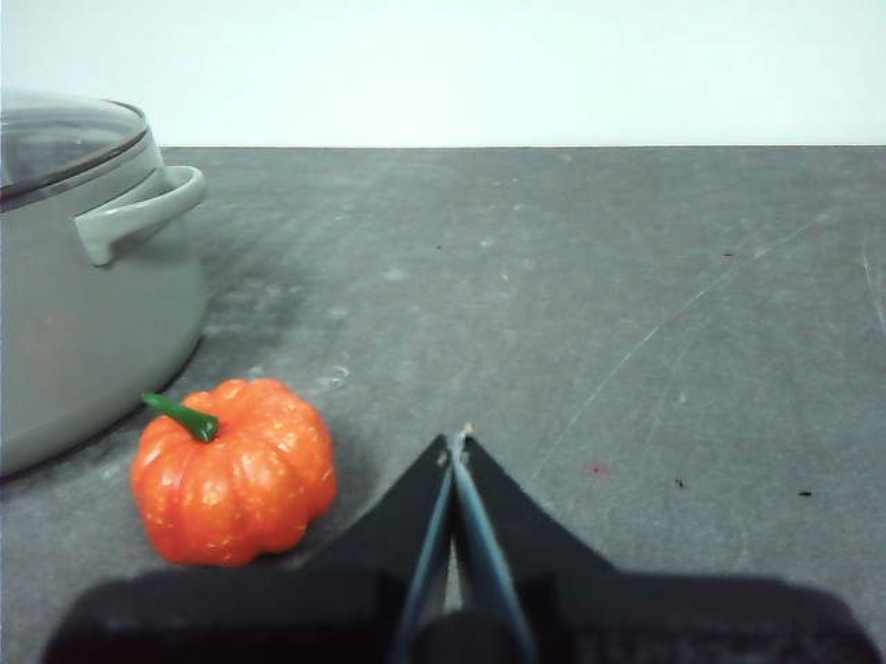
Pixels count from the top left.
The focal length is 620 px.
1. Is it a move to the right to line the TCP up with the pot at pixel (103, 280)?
No
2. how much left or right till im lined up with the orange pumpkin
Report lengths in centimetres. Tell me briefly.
Looks like 8.4 centimeters to the left.
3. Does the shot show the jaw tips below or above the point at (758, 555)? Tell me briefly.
The jaw tips appear above the point at (758, 555) in the shot.
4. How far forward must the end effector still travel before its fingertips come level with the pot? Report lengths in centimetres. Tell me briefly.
Approx. 16.8 centimeters.
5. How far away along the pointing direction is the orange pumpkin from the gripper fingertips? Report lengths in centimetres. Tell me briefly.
The orange pumpkin: 8.8 centimeters.
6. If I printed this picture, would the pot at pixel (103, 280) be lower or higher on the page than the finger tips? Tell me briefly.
In the picture, the pot at pixel (103, 280) appears higher than the finger tips.
